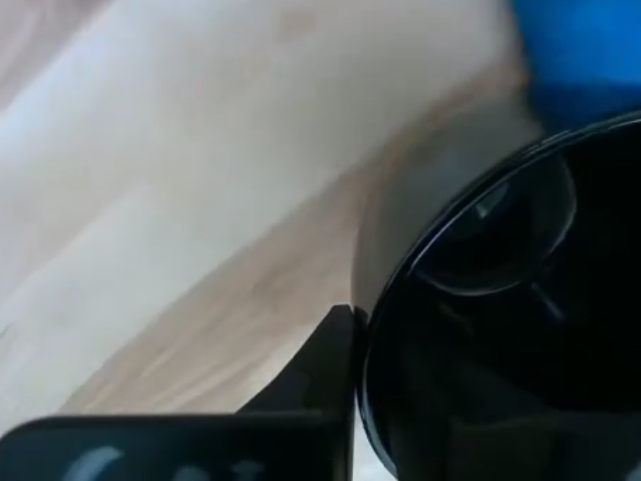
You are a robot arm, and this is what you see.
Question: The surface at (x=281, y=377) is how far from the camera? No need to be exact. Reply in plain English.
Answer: In camera coordinates, the surface at (x=281, y=377) has a depth of 7 centimeters.

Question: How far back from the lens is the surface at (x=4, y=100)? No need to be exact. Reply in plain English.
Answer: The distance between the lens and the surface at (x=4, y=100) is 15 centimeters.

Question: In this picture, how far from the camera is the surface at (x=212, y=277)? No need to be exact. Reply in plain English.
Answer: The camera's distance to the surface at (x=212, y=277) comes out to 18 centimeters.

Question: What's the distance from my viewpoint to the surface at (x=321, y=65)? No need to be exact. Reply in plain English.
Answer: Relative to the camera, the surface at (x=321, y=65) sits at a depth of 15 centimeters.

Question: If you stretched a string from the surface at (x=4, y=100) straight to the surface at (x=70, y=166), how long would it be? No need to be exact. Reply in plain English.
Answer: A straight line from the surface at (x=4, y=100) to the surface at (x=70, y=166) would be 3 centimeters long.

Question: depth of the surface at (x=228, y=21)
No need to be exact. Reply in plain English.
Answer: The camera's distance to the surface at (x=228, y=21) comes out to 14 centimeters.

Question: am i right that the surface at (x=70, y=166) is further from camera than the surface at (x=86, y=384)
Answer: no

